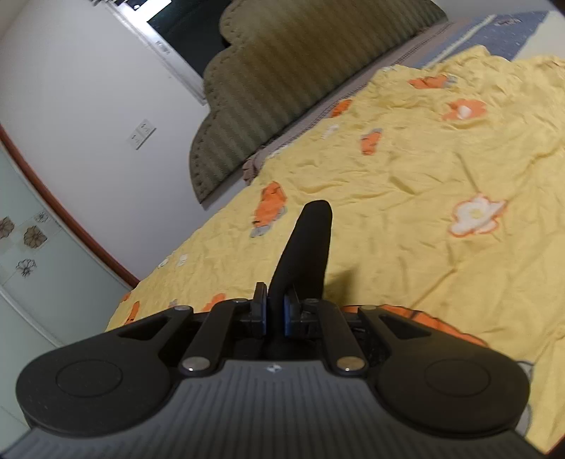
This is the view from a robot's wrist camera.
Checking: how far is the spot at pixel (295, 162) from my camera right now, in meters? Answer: roughly 0.656 m
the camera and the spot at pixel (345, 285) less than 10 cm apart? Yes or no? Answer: no
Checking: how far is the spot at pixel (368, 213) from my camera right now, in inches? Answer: roughly 12.7 in
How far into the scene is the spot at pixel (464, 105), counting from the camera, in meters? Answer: roughly 0.335 m
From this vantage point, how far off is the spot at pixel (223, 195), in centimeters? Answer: roughly 141.0 cm
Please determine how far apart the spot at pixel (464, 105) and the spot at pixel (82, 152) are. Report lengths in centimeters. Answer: roughly 173.7 cm
